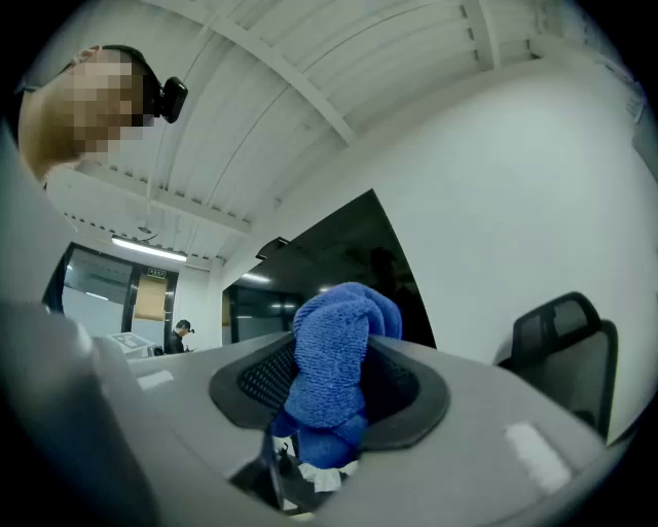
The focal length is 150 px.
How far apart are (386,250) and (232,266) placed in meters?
2.647

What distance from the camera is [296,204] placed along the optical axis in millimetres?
1519

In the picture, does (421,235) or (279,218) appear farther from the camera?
(279,218)

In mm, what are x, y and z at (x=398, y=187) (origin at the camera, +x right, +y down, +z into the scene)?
(418, -446, 876)

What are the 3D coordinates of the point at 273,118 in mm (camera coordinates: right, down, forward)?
(-480, -1186, 1007)

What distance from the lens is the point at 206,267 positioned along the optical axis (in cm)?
263.1

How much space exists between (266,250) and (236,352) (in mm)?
870

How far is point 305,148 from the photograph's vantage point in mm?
1328

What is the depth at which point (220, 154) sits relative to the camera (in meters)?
1.145

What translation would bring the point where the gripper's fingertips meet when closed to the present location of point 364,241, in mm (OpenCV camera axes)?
(105, -107, 342)

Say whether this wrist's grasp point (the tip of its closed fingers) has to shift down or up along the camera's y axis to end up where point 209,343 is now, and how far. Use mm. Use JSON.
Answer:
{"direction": "down", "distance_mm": 1456}

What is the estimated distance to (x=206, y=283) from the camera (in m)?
2.583

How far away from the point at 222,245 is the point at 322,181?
2.170 m

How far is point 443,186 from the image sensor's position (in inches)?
27.30

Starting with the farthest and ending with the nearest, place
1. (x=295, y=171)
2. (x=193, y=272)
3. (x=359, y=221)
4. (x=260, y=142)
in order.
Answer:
(x=193, y=272), (x=295, y=171), (x=260, y=142), (x=359, y=221)

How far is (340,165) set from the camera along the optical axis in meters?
1.226

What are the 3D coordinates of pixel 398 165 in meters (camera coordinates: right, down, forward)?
(0.444, -0.624, 0.893)

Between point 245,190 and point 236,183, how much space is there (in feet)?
0.434

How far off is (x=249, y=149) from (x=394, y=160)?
1.285 metres

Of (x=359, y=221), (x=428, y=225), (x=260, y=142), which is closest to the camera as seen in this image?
(x=359, y=221)

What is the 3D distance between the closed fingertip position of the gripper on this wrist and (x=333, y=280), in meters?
0.373

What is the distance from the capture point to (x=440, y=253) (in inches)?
27.04

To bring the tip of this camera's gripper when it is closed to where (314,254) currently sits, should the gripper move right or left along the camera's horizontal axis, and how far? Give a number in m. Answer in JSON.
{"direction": "left", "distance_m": 0.054}

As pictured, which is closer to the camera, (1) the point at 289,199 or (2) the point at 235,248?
(1) the point at 289,199

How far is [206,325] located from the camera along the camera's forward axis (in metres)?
2.323

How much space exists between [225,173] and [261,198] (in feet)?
1.683
